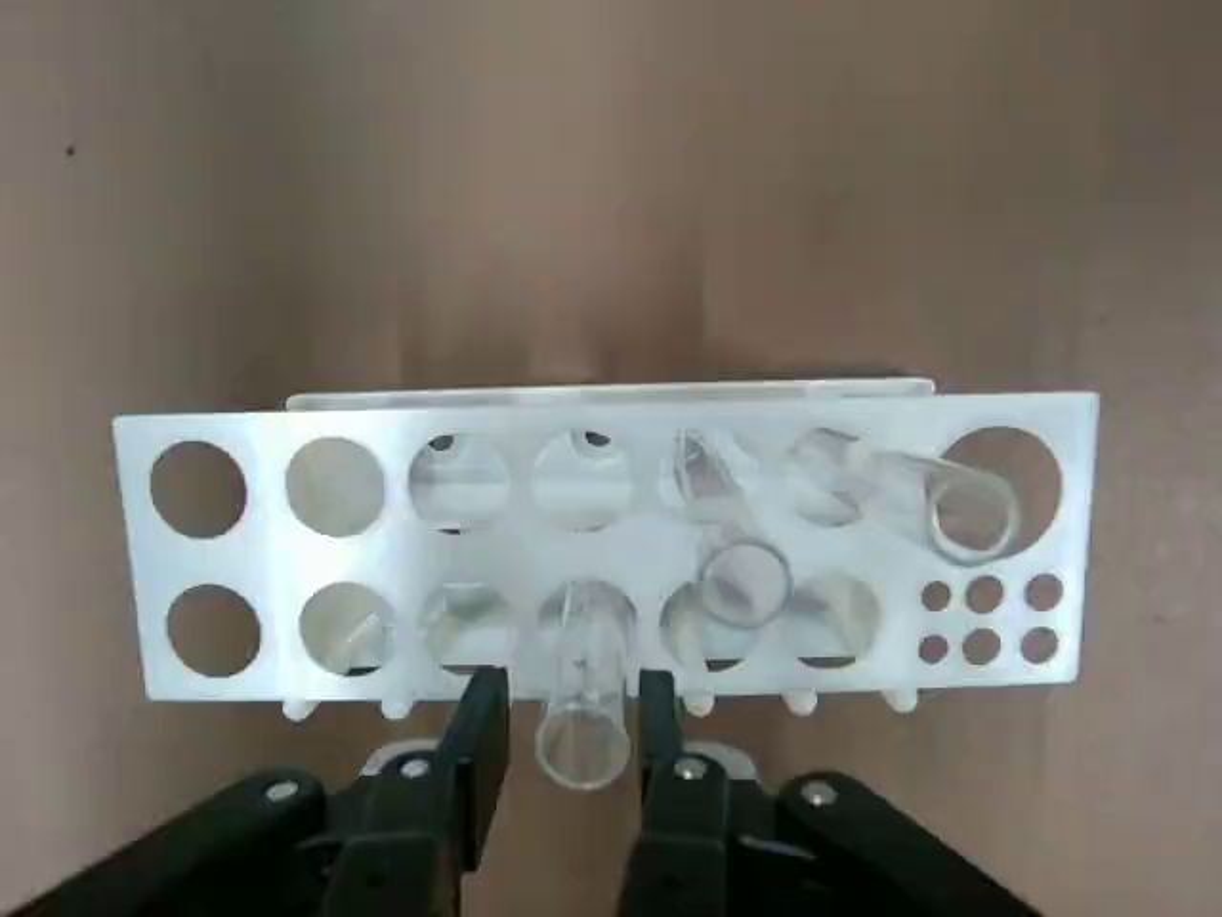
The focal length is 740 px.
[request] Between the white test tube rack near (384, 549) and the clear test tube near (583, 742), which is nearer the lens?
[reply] clear test tube
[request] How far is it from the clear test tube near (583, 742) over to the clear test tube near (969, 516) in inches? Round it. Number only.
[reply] 4
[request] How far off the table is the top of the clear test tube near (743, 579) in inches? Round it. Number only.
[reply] 4
